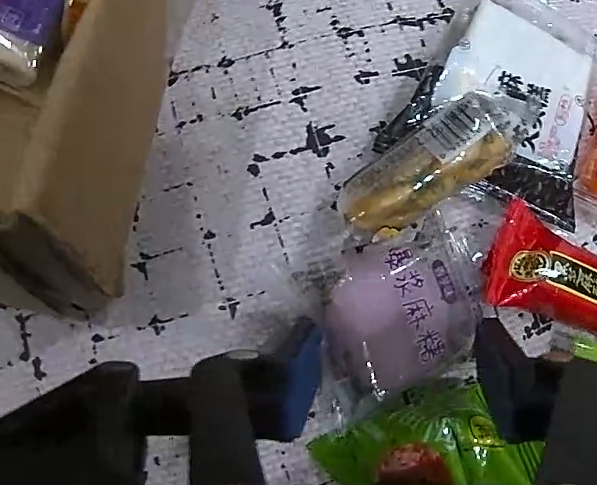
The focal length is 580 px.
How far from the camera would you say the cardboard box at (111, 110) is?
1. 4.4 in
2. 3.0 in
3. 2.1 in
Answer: 1
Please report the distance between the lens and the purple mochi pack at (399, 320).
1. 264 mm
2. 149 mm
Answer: 2
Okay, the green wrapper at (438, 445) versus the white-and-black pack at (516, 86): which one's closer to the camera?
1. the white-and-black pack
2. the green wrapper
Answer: 2
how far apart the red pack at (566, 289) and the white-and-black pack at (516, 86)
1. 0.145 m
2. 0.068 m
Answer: 2
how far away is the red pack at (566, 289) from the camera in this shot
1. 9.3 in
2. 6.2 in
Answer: 2
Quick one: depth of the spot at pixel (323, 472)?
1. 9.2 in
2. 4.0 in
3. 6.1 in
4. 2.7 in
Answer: 3
